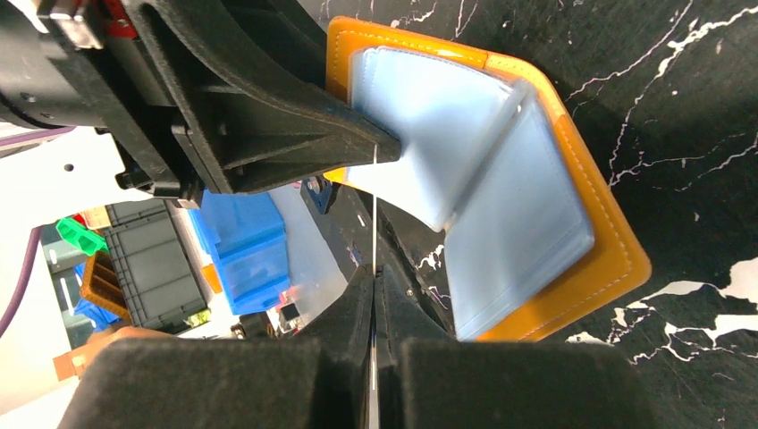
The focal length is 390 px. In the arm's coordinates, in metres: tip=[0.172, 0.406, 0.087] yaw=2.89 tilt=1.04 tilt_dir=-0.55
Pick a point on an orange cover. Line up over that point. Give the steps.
Orange cover: pixel (611, 270)
Where the gripper would land: (470, 227)
Error right in the picture ≈ 0.063 m
Error up in the picture ≈ 0.031 m (measured parallel to the ground, though from here the point appears below the landing spot)
Picture right, in the arm's axes = (cos(yaw), sin(yaw)) = (cos(2.89), sin(2.89)) = (-0.969, 0.249)
Picture up, in the arm's axes = (-sin(yaw), cos(yaw)) = (-0.249, -0.969)
Move = error right × picture right + error up × picture up = 0.063 × (-0.969, 0.249) + 0.031 × (-0.249, -0.969) = (-0.069, -0.014) m
Goal = tip + move = (0.172, 0.406) + (-0.069, -0.014) = (0.103, 0.392) m
Distance to move = √((-0.069)² + (-0.014)²) = 0.070 m
Already lined up (within 0.02 m)? 0.070 ≥ 0.02, so no
